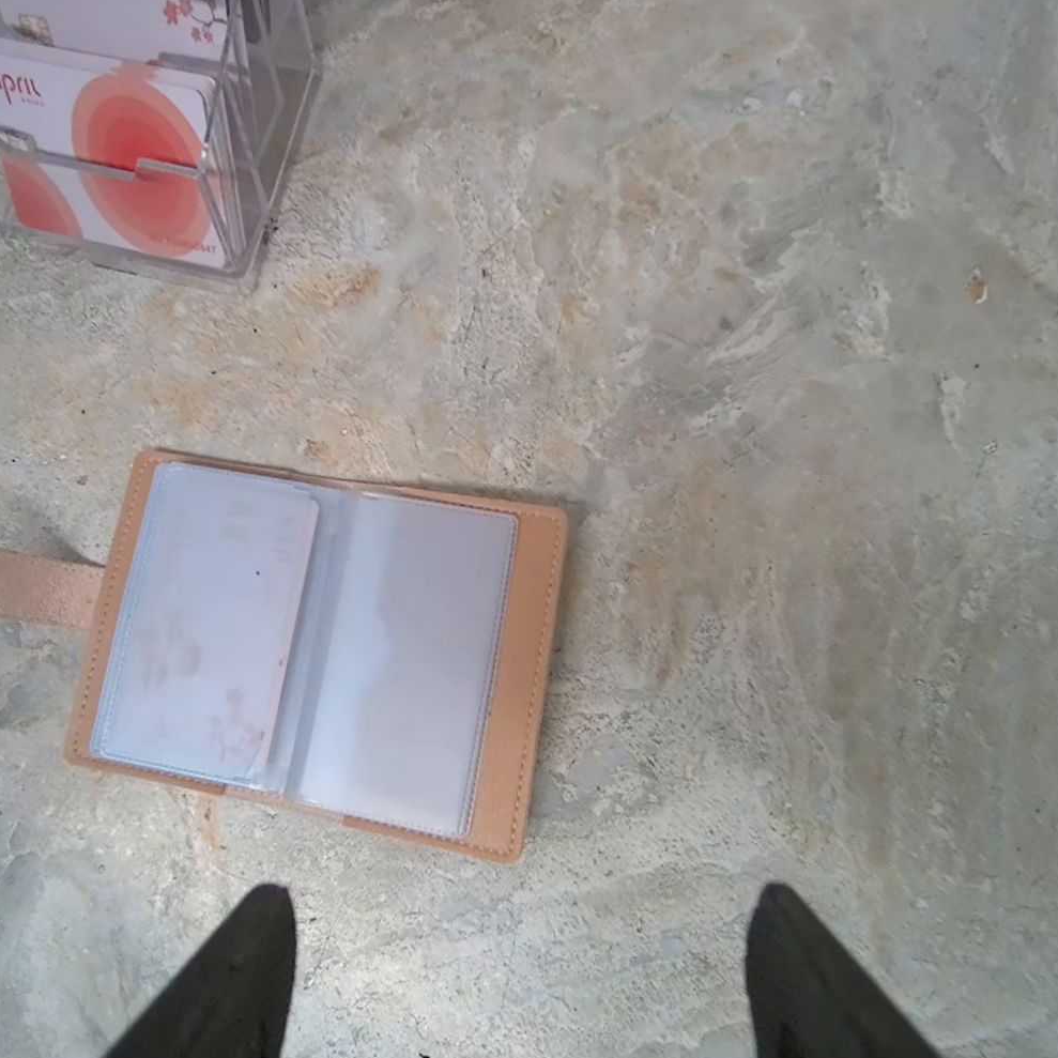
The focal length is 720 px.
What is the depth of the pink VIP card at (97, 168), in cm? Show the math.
True size ~ 6.3 cm
Edge pixels: (85, 239), (116, 61)
Size in pixels = sqrt((116 - 85)**2 + (239 - 61)**2) = 181 px
Distance from the camera = focal length * true size / size in pixels = 720 * 6.3 / 181 = 25.1 cm
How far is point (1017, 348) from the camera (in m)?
0.255
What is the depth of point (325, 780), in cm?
23.6
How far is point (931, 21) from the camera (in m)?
0.282
